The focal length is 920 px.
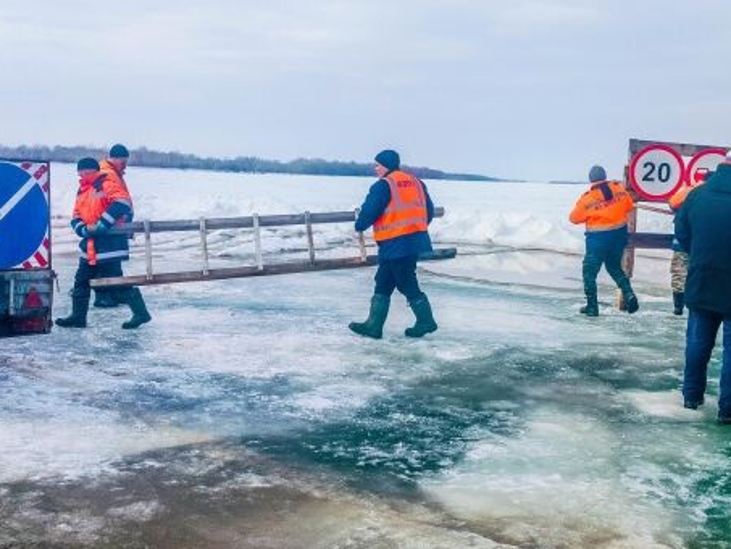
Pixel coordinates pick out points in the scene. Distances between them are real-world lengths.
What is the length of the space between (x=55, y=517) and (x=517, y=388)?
3.87 metres

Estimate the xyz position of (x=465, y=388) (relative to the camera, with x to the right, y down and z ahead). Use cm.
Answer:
(77, 87, 706)

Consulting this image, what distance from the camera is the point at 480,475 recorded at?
16.3 ft

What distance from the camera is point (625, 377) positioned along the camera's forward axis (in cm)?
761

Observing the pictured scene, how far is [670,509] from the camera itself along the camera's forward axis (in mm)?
4499

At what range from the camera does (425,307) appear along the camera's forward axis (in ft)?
30.3

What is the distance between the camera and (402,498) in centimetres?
460

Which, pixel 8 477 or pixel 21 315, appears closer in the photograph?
pixel 8 477

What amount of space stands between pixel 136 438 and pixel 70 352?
2.79 metres

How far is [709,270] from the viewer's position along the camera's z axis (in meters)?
6.15

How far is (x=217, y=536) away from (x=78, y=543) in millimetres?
581

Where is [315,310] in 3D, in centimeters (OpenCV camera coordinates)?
(-59, 43, 1086)

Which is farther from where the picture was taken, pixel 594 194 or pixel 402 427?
pixel 594 194

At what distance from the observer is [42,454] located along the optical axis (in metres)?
5.14

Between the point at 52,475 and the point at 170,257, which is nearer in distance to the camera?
the point at 52,475

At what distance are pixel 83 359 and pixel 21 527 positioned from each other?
3836 millimetres

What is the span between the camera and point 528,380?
7.38m

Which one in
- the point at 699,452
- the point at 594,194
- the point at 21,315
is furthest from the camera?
the point at 594,194

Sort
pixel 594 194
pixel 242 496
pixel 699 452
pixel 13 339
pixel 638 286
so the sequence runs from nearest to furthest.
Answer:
pixel 242 496 < pixel 699 452 < pixel 13 339 < pixel 594 194 < pixel 638 286

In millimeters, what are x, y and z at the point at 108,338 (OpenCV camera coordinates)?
(-2446, 608, 8835)

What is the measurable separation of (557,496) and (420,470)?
0.77 metres

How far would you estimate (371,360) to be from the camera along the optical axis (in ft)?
26.3

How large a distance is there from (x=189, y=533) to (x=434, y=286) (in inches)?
381
